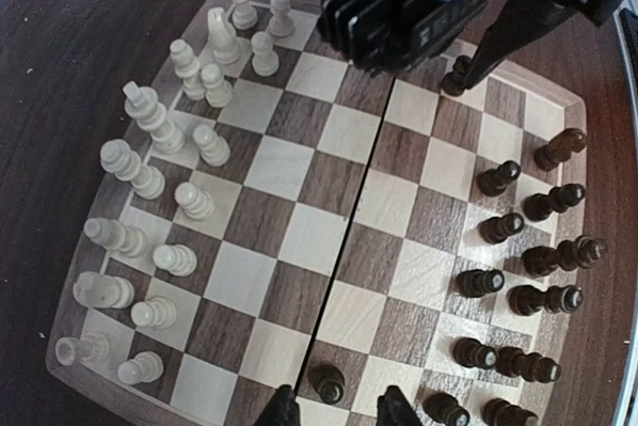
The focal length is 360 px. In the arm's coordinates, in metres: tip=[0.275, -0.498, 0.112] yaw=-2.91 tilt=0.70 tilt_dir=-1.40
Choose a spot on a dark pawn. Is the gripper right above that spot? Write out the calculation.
Dark pawn: pixel (494, 180)
Going straight down, the gripper lands at: (330, 366)
Error right in the picture ≈ 0.087 m
Error up in the picture ≈ 0.094 m
Picture right, in the arm's axes = (cos(yaw), sin(yaw)) = (cos(-2.91), sin(-2.91)) = (-0.973, -0.230)
Picture up, in the arm's axes = (-sin(yaw), cos(yaw)) = (0.230, -0.973)
Move = error right * picture right + error up * picture up = 0.087 * (-0.973, -0.230) + 0.094 * (0.230, -0.973) = (-0.063, -0.111) m
New position = tip + move = (0.275, -0.498) + (-0.063, -0.111) = (0.212, -0.609) m
Length of the move = sqrt((-0.063)^2 + (-0.111)^2) = 0.128 m
Lined up (within 0.02 m)? 0.128 >= 0.02, so no
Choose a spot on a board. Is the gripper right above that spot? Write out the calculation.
Board: pixel (338, 237)
Going straight down, the gripper lands at: (330, 366)
Error right in the picture ≈ 0.004 m
Error up in the picture ≈ 0.064 m
Picture right, in the arm's axes = (cos(yaw), sin(yaw)) = (cos(-2.91), sin(-2.91)) = (-0.973, -0.230)
Picture up, in the arm's axes = (-sin(yaw), cos(yaw)) = (0.230, -0.973)
Move = error right * picture right + error up * picture up = 0.004 * (-0.973, -0.230) + 0.064 * (0.230, -0.973) = (0.011, -0.063) m
New position = tip + move = (0.275, -0.498) + (0.011, -0.063) = (0.286, -0.561) m
Length of the move = sqrt(0.011^2 + (-0.063)^2) = 0.064 m
Lined up (within 0.02 m)? 0.064 >= 0.02, so no
